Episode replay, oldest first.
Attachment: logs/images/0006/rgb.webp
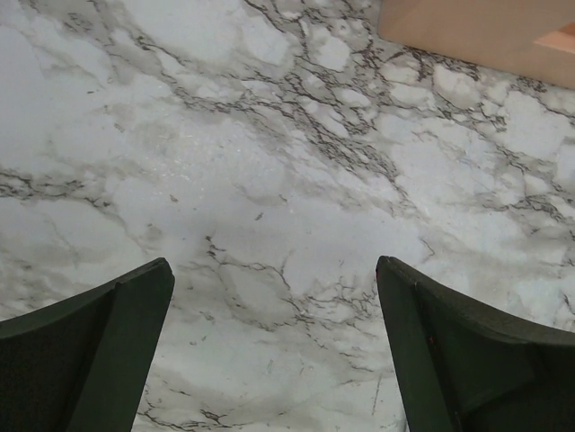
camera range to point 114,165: 21.6 centimeters
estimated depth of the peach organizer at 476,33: 20.5 centimeters
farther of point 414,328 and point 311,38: Point 311,38
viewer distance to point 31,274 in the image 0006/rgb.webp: 21.4 centimeters
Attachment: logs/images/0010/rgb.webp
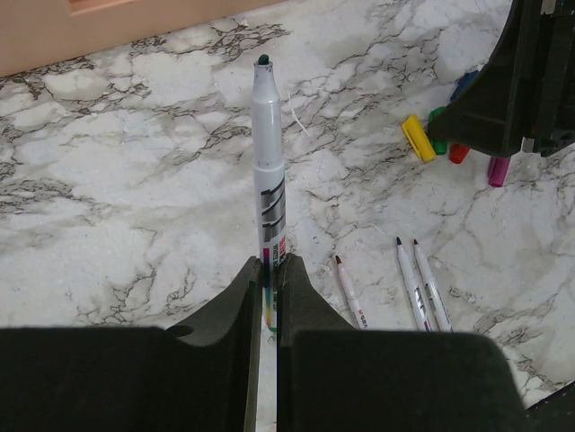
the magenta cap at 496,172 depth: 31.8 centimeters
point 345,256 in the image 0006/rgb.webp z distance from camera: 24.3 centimeters
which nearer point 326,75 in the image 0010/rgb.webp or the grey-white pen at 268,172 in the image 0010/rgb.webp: The grey-white pen at 268,172 in the image 0010/rgb.webp
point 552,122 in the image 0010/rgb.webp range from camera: 20.9 centimeters
